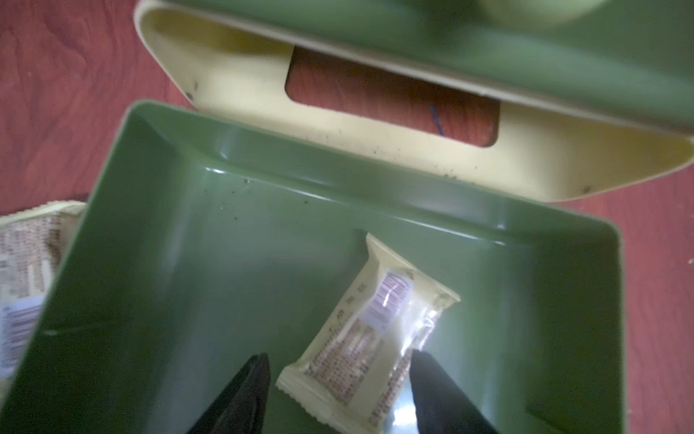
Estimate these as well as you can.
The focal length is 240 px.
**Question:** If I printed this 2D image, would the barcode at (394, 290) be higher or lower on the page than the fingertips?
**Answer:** The barcode at (394, 290) is higher in the 2D image.

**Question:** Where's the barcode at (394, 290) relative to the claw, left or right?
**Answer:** From what I can see, right.

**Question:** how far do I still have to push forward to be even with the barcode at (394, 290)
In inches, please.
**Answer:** 1.2in from the fingertips.

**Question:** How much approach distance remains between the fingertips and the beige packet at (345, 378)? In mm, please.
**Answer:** 10mm in the pointing direction.

